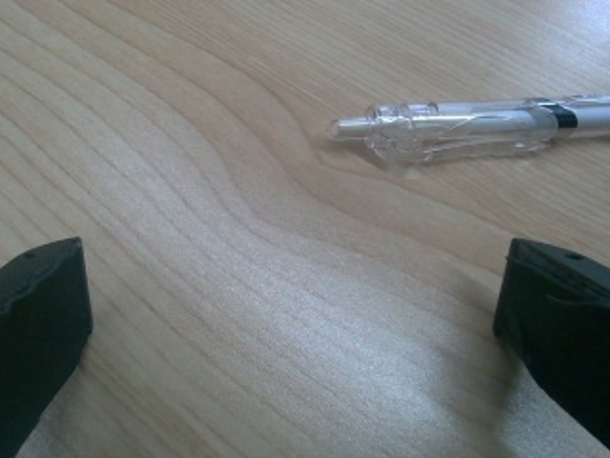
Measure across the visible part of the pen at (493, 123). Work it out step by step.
True span ≈ 1.5 cm
Edges: (493, 102), (495, 156)
Span in the image = √((495 - 493)² + (156 - 102)²) = 54 px
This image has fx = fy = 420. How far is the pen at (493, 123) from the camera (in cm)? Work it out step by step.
Distance = focal length × true span / span in the image = 420 × 1.5 / 54 = 11.7 cm
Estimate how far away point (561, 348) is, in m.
0.069
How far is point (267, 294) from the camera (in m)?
0.099
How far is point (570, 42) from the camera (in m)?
0.137
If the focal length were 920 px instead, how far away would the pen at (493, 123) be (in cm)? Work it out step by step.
Distance = focal length × true span / span in the image = 920 × 1.5 / 54 = 25.6 cm
